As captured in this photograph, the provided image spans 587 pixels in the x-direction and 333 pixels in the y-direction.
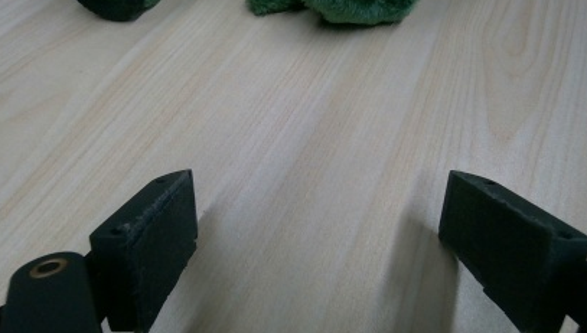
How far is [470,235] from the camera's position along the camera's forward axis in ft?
0.24

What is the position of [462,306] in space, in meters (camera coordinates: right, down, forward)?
(0.050, 0.041, 0.092)

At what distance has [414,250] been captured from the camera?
0.10 meters

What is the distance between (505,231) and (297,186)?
6.2cm

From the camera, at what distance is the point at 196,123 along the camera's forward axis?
4.83 inches

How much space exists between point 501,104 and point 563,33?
6.2 cm

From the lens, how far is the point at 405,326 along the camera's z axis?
0.09 meters

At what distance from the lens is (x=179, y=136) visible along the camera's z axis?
0.392 feet

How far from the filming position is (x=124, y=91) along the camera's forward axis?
0.427 ft

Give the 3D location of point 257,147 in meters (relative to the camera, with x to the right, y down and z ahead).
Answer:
(-0.014, -0.007, 0.118)

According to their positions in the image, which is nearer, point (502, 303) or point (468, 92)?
point (502, 303)

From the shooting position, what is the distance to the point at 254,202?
10.7cm

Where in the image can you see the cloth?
[346,7]

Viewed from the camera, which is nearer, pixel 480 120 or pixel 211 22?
pixel 480 120

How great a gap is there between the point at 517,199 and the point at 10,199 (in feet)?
0.50

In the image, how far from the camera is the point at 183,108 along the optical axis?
0.413ft

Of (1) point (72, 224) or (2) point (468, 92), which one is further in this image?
(2) point (468, 92)

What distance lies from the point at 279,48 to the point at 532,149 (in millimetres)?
111
